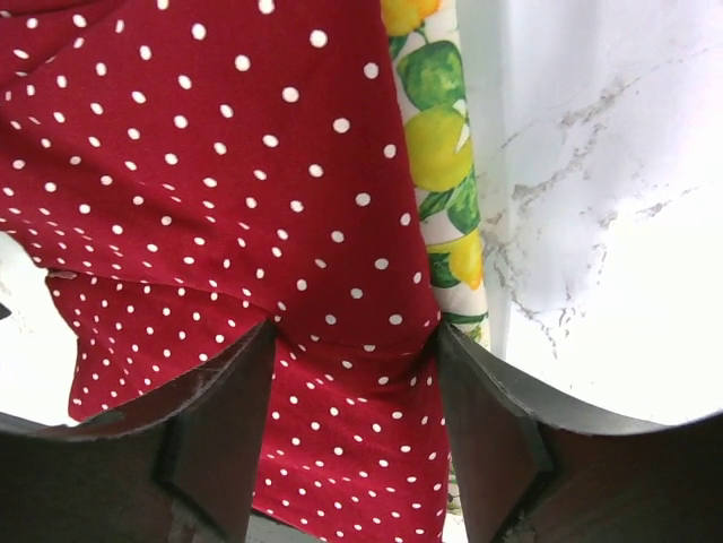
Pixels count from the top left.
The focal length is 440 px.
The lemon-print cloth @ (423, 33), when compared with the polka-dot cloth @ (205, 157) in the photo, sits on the right.
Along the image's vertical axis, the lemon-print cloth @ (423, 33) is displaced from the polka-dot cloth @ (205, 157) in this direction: up.
